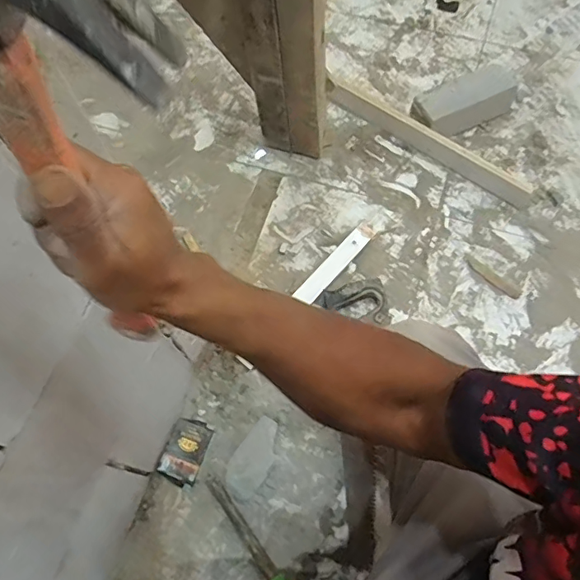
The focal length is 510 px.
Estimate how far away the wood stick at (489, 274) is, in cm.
94.6
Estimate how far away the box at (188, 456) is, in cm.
83.1
